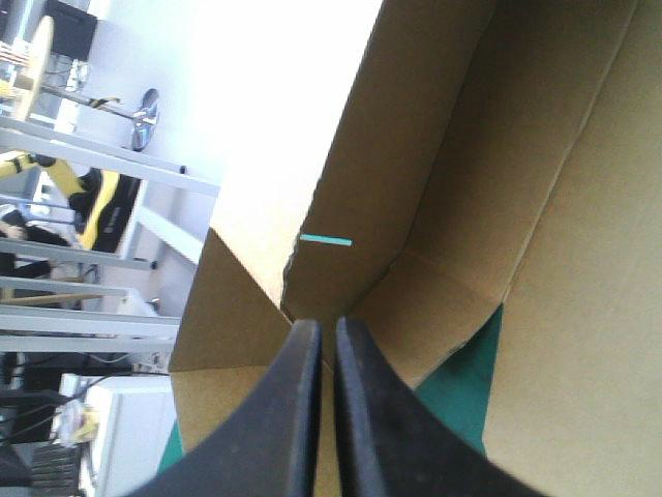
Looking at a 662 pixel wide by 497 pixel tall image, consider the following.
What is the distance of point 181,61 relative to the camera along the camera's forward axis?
343.6 cm

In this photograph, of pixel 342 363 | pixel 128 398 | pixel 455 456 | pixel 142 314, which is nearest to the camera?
pixel 455 456

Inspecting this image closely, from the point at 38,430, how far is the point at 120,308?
1.413m

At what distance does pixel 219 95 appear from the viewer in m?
2.942

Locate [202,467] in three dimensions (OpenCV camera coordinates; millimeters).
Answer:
(-15, 30, 64)

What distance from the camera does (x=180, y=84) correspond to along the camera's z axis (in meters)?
3.375

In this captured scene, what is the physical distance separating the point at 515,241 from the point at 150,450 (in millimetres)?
1584

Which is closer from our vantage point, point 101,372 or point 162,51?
point 101,372

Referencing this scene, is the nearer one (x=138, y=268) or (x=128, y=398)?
(x=128, y=398)

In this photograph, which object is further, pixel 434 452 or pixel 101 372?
pixel 101 372

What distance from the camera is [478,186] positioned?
0.371 meters

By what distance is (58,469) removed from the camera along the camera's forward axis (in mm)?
1620

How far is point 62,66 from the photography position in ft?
16.310

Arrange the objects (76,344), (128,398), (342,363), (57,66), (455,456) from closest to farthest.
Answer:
(455,456) < (342,363) < (128,398) < (76,344) < (57,66)

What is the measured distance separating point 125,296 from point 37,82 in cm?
141.6

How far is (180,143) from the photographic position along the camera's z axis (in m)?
3.205

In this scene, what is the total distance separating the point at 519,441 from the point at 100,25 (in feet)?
18.571

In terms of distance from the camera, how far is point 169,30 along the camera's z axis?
370.8cm

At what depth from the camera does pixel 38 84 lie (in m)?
3.152

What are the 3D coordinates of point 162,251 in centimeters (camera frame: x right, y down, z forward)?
(-103.9, 17.9, 326.1)

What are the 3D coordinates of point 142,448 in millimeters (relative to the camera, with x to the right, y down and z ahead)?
(-565, 693, 1585)

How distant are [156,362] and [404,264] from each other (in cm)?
223.2

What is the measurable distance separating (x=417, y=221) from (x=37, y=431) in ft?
6.555
